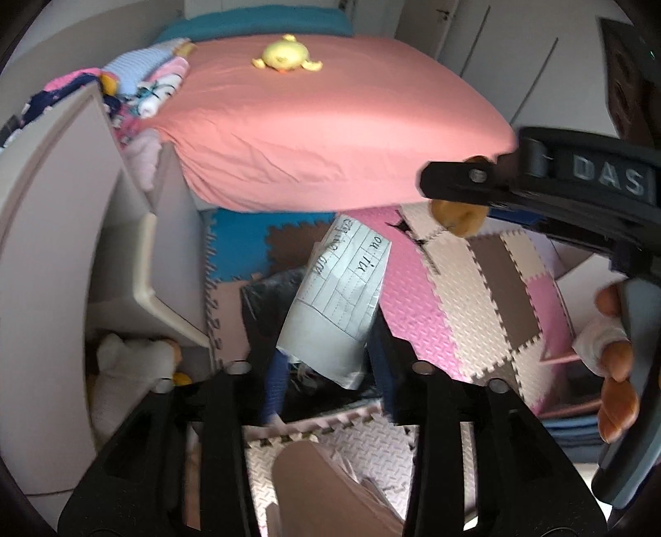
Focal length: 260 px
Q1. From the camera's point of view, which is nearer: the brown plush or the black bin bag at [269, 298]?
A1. brown plush

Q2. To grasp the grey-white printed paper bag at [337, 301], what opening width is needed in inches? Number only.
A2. 1.3

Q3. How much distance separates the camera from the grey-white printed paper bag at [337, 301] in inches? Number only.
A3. 4.0

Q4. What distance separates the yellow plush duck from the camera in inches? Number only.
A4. 26.7

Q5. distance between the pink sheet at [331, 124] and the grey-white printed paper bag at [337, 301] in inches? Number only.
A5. 27.0

